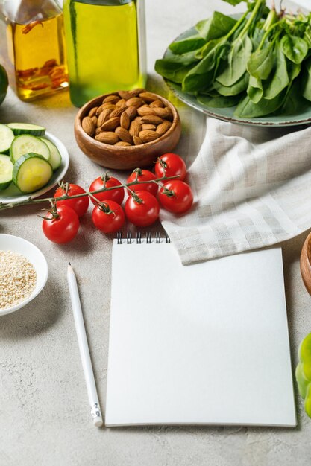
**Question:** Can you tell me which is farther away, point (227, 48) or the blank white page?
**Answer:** point (227, 48)

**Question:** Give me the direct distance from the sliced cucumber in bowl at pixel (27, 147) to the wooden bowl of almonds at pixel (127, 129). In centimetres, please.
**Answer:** 9.9

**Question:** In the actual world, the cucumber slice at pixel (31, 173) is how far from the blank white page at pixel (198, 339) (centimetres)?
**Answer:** 23.6

